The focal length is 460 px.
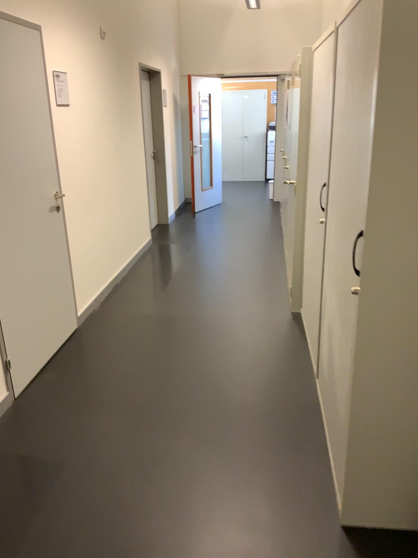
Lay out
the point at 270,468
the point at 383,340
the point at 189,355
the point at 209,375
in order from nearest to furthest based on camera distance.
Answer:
1. the point at 383,340
2. the point at 270,468
3. the point at 209,375
4. the point at 189,355

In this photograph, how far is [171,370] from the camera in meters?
2.88

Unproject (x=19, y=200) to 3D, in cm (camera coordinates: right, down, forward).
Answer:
(-108, -41, 266)

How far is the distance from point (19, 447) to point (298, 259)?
7.84 ft

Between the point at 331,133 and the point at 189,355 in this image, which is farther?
the point at 189,355

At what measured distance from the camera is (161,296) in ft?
13.2

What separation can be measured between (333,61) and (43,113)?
1745mm

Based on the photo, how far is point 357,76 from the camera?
1479mm

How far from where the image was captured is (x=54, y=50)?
304 cm

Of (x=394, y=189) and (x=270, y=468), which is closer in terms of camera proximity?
(x=394, y=189)

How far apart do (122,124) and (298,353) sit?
284cm

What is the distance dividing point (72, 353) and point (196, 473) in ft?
4.60

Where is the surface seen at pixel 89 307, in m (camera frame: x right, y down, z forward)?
(-0.97, 0.28, 3.80)

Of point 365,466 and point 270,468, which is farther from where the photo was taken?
point 270,468

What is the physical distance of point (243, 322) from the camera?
351cm

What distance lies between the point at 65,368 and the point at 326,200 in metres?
1.88

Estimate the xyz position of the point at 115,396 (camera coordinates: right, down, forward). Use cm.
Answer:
(-52, 70, 262)

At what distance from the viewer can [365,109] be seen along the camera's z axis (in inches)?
56.2

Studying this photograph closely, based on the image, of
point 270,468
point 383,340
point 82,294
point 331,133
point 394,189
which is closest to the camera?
point 394,189

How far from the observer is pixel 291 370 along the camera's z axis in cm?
284

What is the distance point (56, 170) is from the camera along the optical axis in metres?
3.08

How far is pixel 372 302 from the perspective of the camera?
1490 millimetres

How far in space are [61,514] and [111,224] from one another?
2.86 meters
